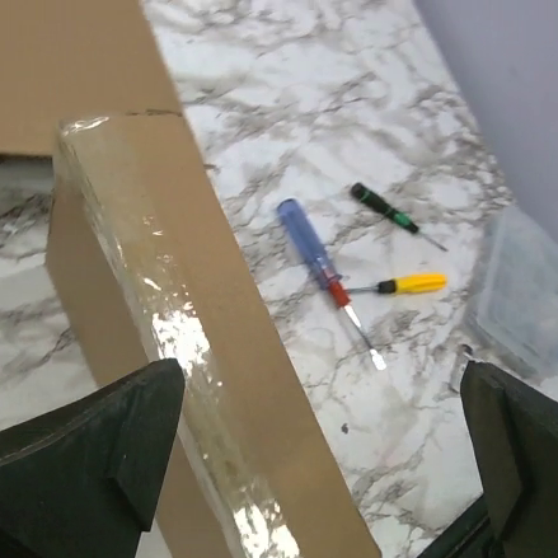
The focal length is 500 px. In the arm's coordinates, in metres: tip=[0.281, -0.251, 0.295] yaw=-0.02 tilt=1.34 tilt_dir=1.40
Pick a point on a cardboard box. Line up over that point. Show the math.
Cardboard box: pixel (262, 526)
Spot straight below the gripper: (216, 428)
Error right in the image ≈ 0.026 m
Error up in the image ≈ -0.040 m
Image right, in the arm's axes = (cos(yaw), sin(yaw)) = (cos(-0.02), sin(-0.02)) = (1.000, -0.020)
Image up, in the arm's axes = (-sin(yaw), cos(yaw)) = (0.020, 1.000)
Move = error right × image right + error up × image up = 0.026 × (1.000, -0.020) + (-0.040) × (0.020, 1.000) = (0.025, -0.041) m
New position = tip + move = (0.281, -0.251) + (0.025, -0.041) = (0.306, -0.292) m
Distance to move = √(0.025² + (-0.041)²) = 0.048 m
Already lined up (within 0.02 m)? 0.048 ≥ 0.02, so no
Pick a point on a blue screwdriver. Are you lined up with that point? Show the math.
Blue screwdriver: pixel (291, 212)
Spot straight below the gripper: (216, 428)
Error right in the image ≈ 0.105 m
Error up in the image ≈ 0.251 m
Image right, in the arm's axes = (cos(yaw), sin(yaw)) = (cos(-0.02), sin(-0.02)) = (1.000, -0.020)
Image up, in the arm's axes = (-sin(yaw), cos(yaw)) = (0.020, 1.000)
Move = error right × image right + error up × image up = 0.105 × (1.000, -0.020) + 0.251 × (0.020, 1.000) = (0.110, 0.249) m
New position = tip + move = (0.281, -0.251) + (0.110, 0.249) = (0.391, -0.002) m
Distance to move = √(0.110² + 0.249²) = 0.272 m
Lined up (within 0.02 m)? 0.272 ≥ 0.02, so no
